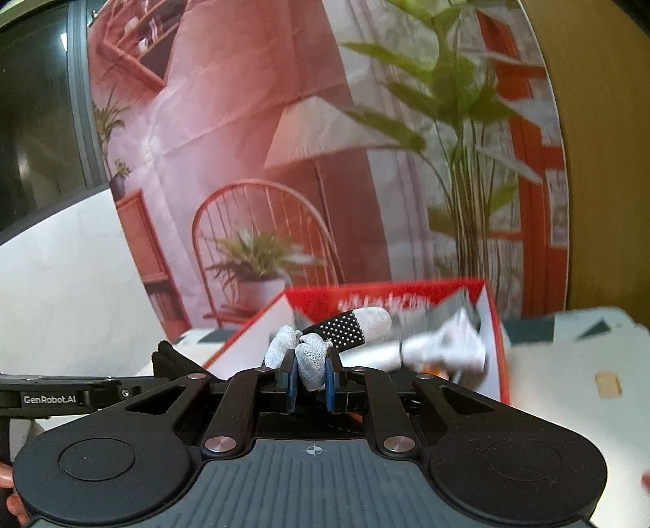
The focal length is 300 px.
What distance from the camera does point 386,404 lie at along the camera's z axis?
75mm

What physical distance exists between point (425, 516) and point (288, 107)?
2.139 feet

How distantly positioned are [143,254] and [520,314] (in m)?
1.09

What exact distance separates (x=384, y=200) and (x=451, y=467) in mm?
571

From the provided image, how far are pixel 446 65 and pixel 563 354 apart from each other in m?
0.52

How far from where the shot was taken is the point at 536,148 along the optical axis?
1.303ft

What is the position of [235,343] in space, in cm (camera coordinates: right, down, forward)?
(-9.8, 7.5, 37.3)

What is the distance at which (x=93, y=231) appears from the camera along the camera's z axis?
0.99 m

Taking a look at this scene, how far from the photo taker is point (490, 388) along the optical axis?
20.7cm

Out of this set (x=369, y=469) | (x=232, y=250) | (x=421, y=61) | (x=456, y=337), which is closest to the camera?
(x=369, y=469)

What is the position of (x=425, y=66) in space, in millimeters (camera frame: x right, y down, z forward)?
(204, -392, 416)

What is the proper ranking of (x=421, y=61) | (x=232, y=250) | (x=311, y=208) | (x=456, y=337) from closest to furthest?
(x=456, y=337)
(x=421, y=61)
(x=311, y=208)
(x=232, y=250)

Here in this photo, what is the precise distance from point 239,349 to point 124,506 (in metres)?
0.35

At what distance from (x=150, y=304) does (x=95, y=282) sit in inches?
11.80

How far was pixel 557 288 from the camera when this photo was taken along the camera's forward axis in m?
0.48

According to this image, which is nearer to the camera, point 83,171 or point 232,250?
point 232,250

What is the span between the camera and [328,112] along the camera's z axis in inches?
20.66

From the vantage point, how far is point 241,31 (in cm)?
49.0

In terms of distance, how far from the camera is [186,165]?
703 mm

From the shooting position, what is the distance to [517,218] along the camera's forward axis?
0.47 m

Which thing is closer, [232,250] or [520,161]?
[520,161]

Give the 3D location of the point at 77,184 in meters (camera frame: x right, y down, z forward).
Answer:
(-1.085, -0.464, 1.039)

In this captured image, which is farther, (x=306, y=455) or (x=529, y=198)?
(x=529, y=198)
